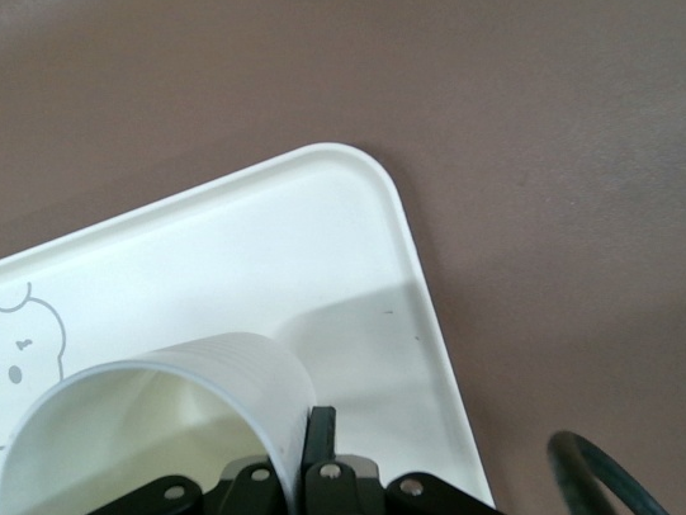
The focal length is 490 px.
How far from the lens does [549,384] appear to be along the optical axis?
0.207 metres

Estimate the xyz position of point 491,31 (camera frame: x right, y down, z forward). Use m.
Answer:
(0.063, -0.097, 0.208)

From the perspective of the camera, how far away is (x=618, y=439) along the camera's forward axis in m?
0.202

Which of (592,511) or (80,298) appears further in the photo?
(80,298)

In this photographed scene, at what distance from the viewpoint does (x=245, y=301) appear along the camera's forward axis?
22.6 centimetres

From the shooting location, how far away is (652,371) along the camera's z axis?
0.653ft

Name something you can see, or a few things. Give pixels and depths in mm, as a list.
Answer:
- tray (310, 240): 220 mm

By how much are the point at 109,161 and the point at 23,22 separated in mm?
90

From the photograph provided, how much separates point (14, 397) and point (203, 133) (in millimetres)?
169

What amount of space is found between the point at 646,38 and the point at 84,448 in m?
0.251

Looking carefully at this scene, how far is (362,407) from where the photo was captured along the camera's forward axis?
217 millimetres

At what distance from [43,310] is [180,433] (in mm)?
122

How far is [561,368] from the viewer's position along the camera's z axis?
0.206m

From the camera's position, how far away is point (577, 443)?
0.190 metres

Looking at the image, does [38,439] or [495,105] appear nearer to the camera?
[38,439]

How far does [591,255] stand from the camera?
0.203m

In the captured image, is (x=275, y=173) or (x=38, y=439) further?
(x=275, y=173)

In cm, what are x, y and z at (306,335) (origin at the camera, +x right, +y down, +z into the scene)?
(-1.7, 3.5, 22.1)
